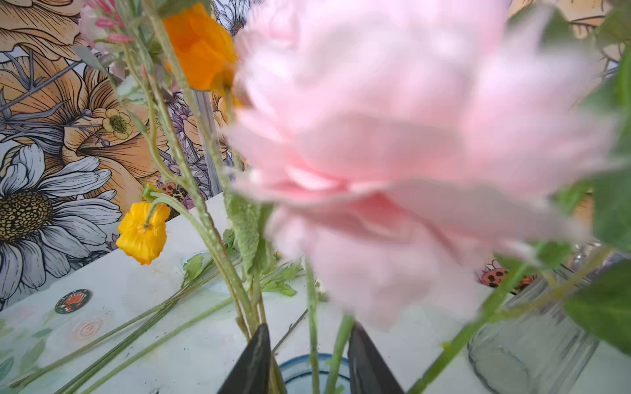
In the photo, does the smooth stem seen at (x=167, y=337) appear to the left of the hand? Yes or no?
Yes.
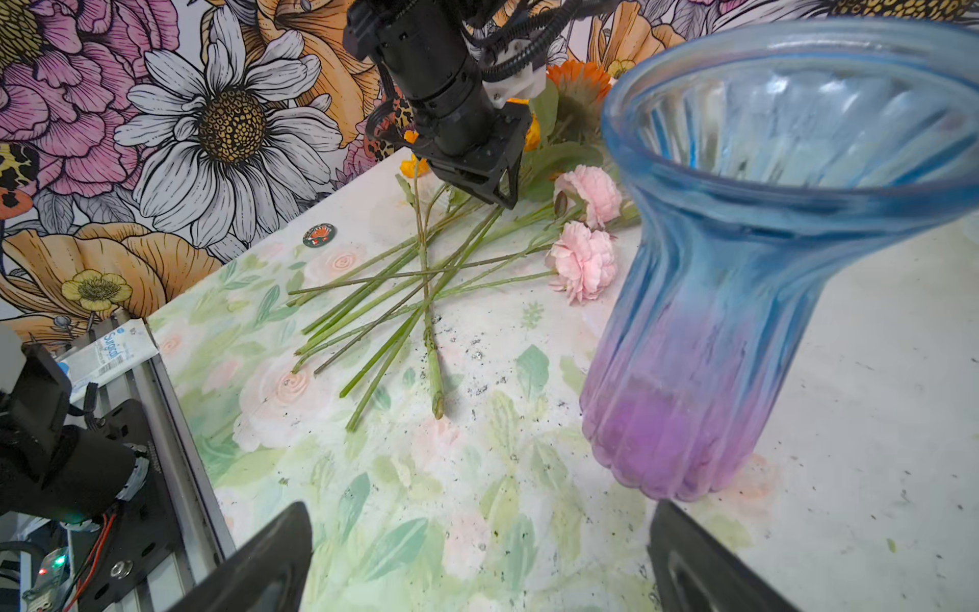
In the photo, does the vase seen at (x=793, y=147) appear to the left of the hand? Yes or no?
No.
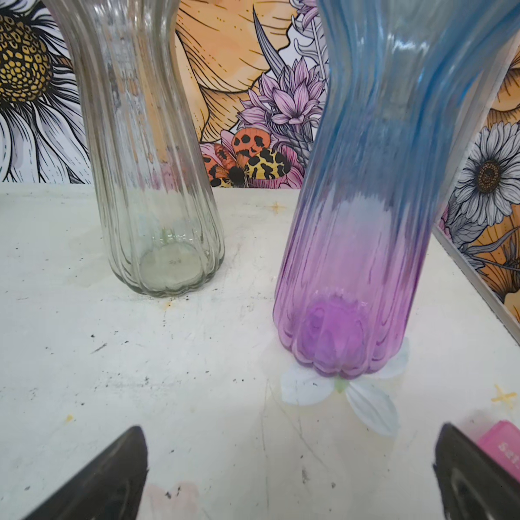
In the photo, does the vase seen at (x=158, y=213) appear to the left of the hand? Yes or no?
Yes.
